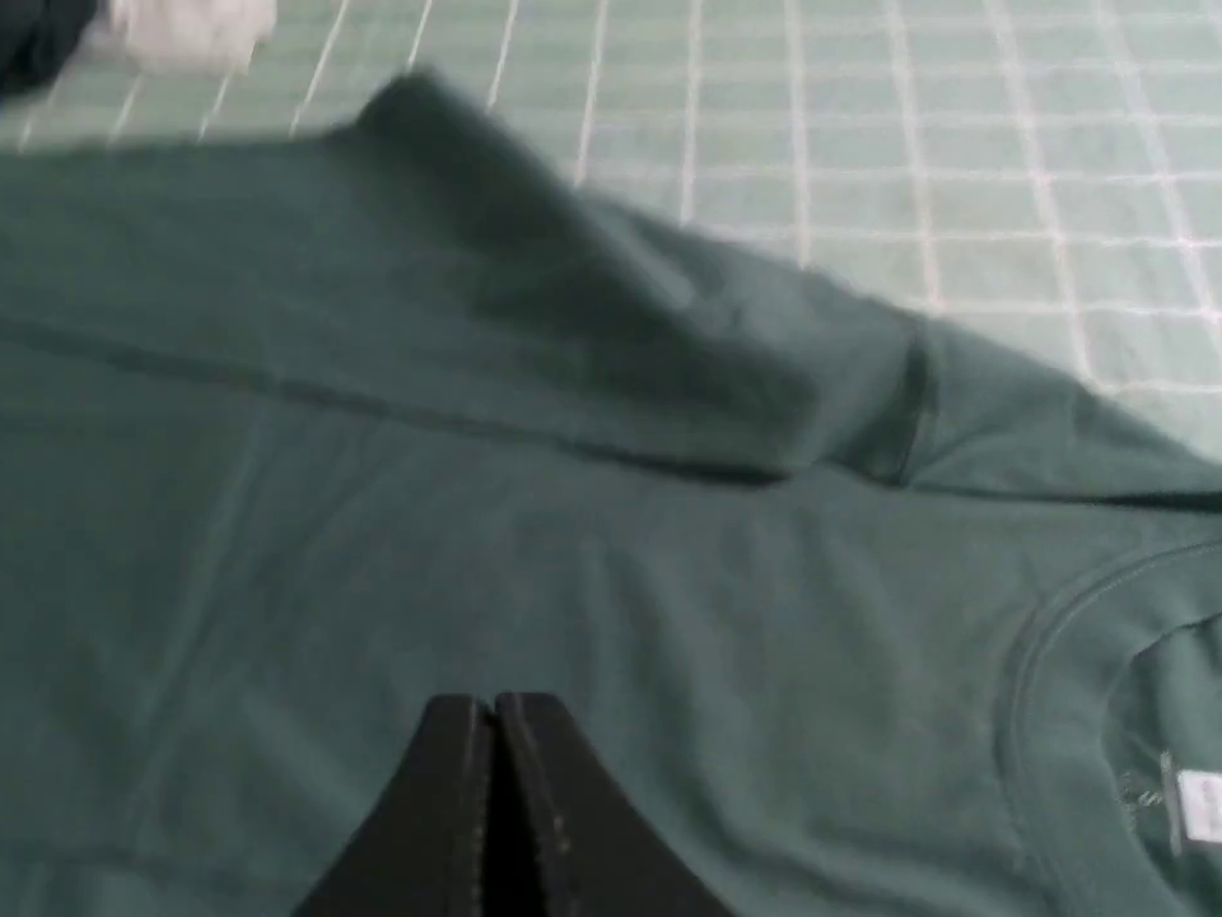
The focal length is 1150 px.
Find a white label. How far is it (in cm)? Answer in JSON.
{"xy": [1209, 791], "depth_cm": 32.6}
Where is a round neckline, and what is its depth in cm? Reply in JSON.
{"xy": [1180, 587], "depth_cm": 36.6}
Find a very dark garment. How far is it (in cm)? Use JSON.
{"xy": [162, 454], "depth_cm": 45.7}
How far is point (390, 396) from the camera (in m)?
0.462
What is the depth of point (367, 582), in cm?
41.0
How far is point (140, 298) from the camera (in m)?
0.514
